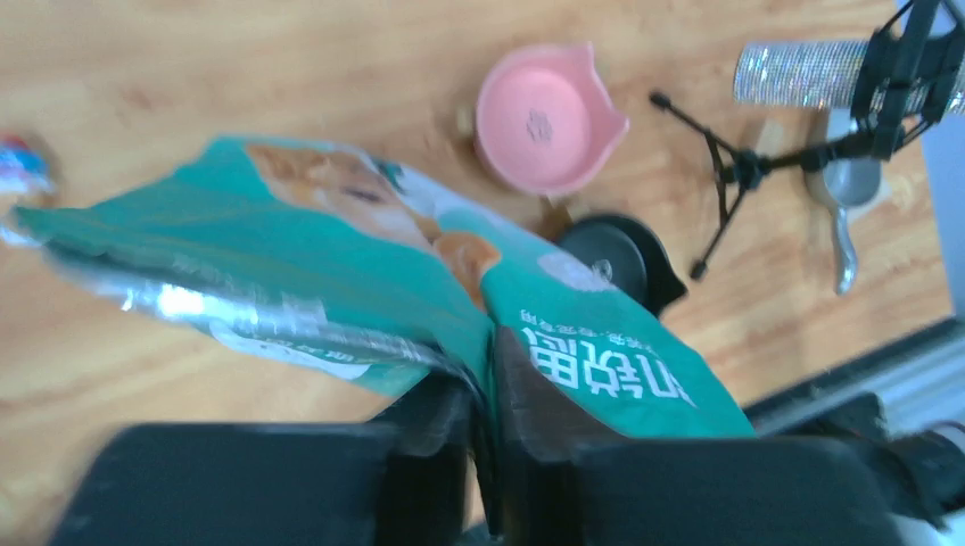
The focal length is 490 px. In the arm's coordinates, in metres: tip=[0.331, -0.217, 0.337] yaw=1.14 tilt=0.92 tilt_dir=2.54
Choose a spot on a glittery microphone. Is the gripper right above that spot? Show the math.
Glittery microphone: at (792, 73)
Where the gripper would land: (410, 297)
Offset right in the picture: about 0.217 m
Offset up in the picture: about 0.149 m
Picture right, in the arm's axes = (cos(yaw), sin(yaw)) = (cos(1.14), sin(1.14)) = (0.418, 0.909)
Picture up, in the arm's axes = (-sin(yaw), cos(yaw)) = (-0.909, 0.418)
Move = offset right * picture right + offset up * picture up = 0.217 * (0.418, 0.909) + 0.149 * (-0.909, 0.418) = (-0.045, 0.260) m
Target = tip + move = (0.331, -0.217) + (-0.045, 0.260) = (0.286, 0.043) m
Distance to move = sqrt((-0.045)^2 + 0.260^2) = 0.264 m
Lined up (within 0.02 m)? 0.264 >= 0.02, so no
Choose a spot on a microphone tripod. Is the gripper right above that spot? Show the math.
Microphone tripod: at (913, 63)
Where the gripper would land: (410, 297)
Offset right in the picture: about 0.239 m
Offset up in the picture: about 0.135 m
Picture right, in the arm's axes = (cos(yaw), sin(yaw)) = (cos(1.14), sin(1.14)) = (0.418, 0.909)
Picture up, in the arm's axes = (-sin(yaw), cos(yaw)) = (-0.909, 0.418)
Move = offset right * picture right + offset up * picture up = 0.239 * (0.418, 0.909) + 0.135 * (-0.909, 0.418) = (-0.023, 0.274) m
Target = tip + move = (0.331, -0.217) + (-0.023, 0.274) = (0.308, 0.057) m
Distance to move = sqrt((-0.023)^2 + 0.274^2) = 0.275 m
Lined up (within 0.02 m)? 0.275 >= 0.02, so no
